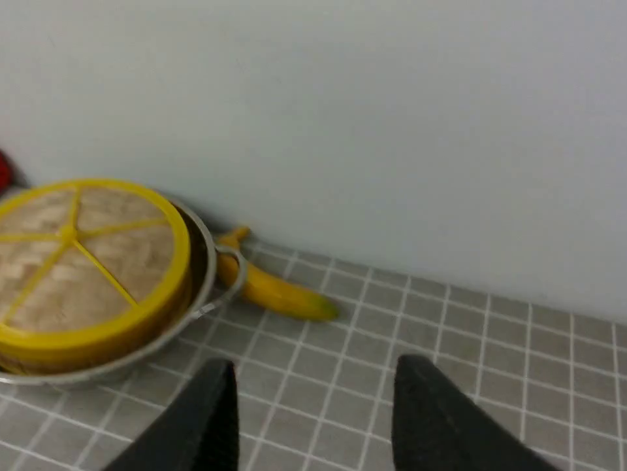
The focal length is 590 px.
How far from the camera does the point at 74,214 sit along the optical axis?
0.602 meters

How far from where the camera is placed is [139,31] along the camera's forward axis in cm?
59.2

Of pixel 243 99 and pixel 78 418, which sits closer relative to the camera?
pixel 78 418

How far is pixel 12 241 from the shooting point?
57.8cm

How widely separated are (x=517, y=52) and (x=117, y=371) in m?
0.452

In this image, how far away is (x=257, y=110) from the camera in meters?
0.623

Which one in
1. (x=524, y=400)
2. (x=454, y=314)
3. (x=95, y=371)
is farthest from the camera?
(x=454, y=314)

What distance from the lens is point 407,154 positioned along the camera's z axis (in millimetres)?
612

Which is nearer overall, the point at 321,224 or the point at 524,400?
the point at 524,400

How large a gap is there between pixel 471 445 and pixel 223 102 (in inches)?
22.91

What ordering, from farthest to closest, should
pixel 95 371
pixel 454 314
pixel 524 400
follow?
1. pixel 454 314
2. pixel 524 400
3. pixel 95 371

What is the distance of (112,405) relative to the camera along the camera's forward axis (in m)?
0.562

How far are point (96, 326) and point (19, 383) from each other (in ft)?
0.253

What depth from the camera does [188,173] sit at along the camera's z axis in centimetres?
71.1

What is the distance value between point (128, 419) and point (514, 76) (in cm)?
47.0

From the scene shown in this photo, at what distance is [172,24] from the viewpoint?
1.898 feet

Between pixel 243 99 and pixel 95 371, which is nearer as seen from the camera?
pixel 95 371

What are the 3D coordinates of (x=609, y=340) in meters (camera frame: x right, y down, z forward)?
(0.329, 0.117, 0.672)

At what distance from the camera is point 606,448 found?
57.6 cm

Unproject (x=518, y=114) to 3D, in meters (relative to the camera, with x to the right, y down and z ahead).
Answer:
(0.187, -0.110, 0.551)

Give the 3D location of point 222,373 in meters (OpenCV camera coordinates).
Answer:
(-0.016, 0.025, 0.105)

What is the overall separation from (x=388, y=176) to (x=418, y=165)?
35 millimetres

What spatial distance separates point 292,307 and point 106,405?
0.212 m
